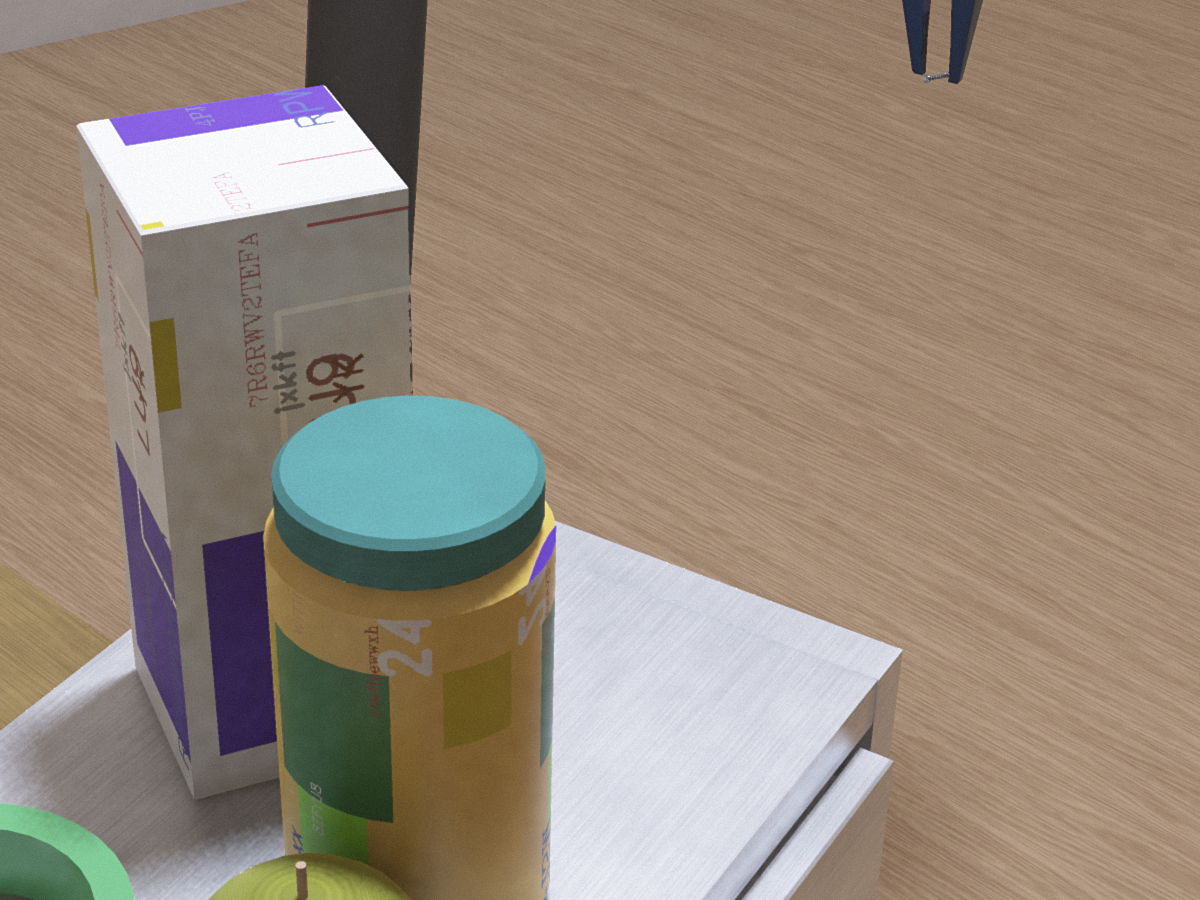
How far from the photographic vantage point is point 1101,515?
336.1 cm

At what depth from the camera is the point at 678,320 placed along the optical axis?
3.800m

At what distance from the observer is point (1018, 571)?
127.57 inches

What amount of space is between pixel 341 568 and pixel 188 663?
0.379 ft

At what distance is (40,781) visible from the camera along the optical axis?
2.199 ft

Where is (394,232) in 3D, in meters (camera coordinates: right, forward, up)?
(-0.053, 0.593, 0.056)

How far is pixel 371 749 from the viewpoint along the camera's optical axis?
564mm

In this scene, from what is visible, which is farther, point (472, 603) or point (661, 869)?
point (661, 869)

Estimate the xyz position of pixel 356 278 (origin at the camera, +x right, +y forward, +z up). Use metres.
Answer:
(-0.063, 0.595, 0.044)

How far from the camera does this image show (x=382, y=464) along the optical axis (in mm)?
559

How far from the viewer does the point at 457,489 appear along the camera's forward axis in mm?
551

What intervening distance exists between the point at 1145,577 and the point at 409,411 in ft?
9.137

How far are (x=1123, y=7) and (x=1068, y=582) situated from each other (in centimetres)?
213.6

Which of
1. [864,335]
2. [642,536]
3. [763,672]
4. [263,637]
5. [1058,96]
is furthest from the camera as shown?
[1058,96]

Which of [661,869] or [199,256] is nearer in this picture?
[199,256]

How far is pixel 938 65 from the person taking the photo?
4686 millimetres

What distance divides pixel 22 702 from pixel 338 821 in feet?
3.145
